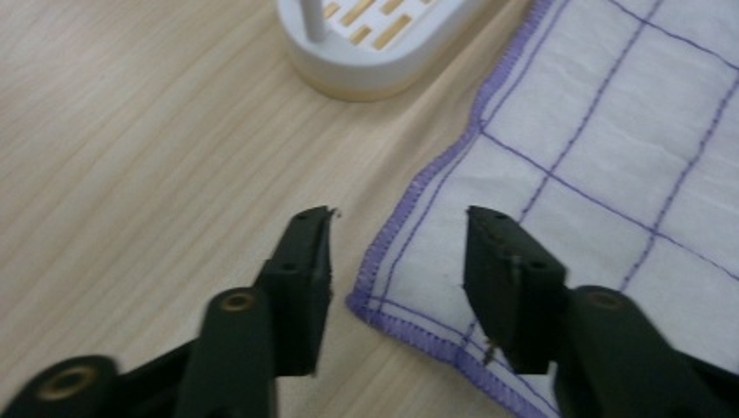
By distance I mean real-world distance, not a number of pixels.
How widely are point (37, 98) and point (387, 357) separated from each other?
0.18m

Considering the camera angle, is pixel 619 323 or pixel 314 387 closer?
pixel 619 323

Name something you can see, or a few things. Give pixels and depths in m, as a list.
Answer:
- cloth (610, 131): 0.155 m

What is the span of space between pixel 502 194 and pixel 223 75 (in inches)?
5.04

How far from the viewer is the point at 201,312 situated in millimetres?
137

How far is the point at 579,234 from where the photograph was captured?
14.3 centimetres

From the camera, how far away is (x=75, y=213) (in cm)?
14.7

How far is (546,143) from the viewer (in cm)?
15.3

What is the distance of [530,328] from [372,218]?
8.2 cm

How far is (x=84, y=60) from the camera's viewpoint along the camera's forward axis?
0.546ft

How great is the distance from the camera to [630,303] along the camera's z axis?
0.07 m

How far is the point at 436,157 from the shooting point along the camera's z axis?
14.9 cm

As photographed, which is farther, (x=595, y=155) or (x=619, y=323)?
(x=595, y=155)

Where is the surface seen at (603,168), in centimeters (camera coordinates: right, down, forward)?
(9.5, -1.6, 15.0)

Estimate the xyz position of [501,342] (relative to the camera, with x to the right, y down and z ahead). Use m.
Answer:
(0.028, 0.029, 0.080)

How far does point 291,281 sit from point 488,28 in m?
0.15

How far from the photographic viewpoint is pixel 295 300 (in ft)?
0.23

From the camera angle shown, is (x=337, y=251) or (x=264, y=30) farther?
(x=264, y=30)
